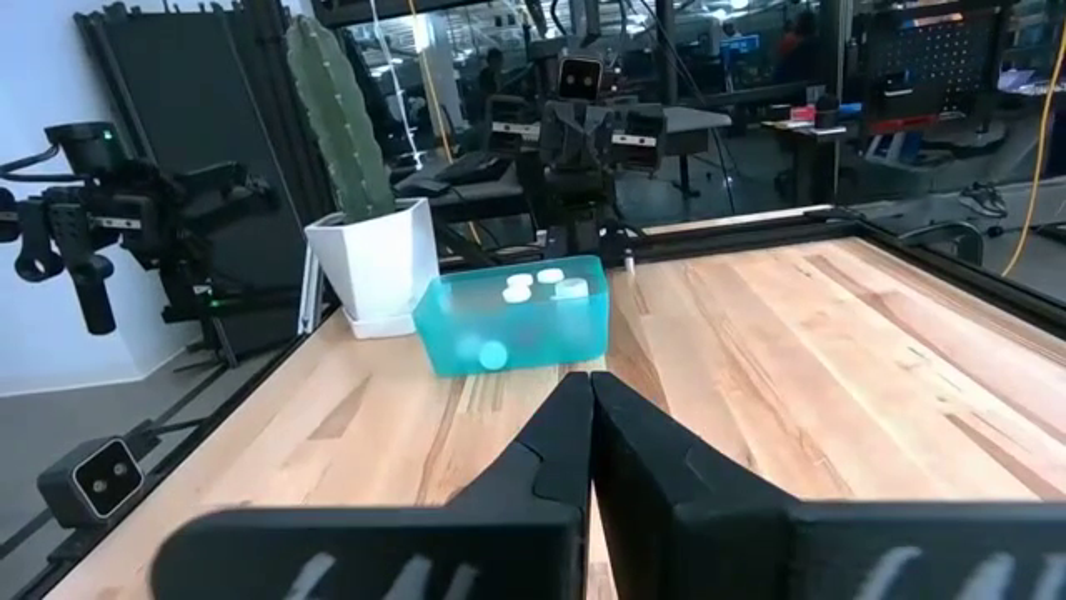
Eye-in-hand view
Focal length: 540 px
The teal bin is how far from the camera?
0.487 metres

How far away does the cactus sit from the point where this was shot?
0.571 metres

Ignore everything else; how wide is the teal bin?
0.177 metres

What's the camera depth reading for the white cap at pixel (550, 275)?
0.565 metres

